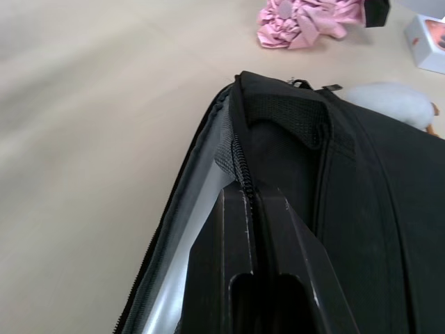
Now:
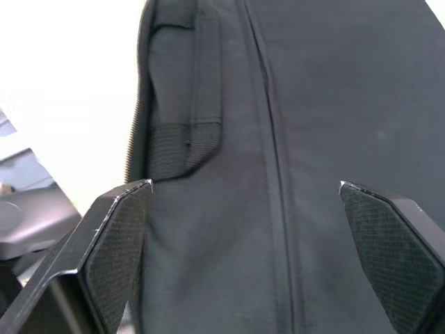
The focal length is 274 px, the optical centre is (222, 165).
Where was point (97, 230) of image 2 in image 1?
on the gripper
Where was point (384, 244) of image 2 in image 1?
on the gripper
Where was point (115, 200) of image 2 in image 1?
on the gripper
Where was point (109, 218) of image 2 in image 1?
on the gripper
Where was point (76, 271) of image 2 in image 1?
on the gripper
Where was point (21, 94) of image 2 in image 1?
out of view
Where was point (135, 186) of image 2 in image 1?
on the gripper
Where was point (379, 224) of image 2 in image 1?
on the gripper
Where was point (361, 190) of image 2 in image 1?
on the gripper
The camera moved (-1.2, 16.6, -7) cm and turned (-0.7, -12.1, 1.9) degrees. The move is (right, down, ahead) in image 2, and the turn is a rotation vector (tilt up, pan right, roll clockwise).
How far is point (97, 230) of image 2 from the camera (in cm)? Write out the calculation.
In image 1: it moves with the camera, so can't triangulate
Depth ≈ 6.5 cm
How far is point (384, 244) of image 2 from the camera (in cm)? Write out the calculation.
In image 1: it moves with the camera, so can't triangulate
Depth ≈ 7.6 cm
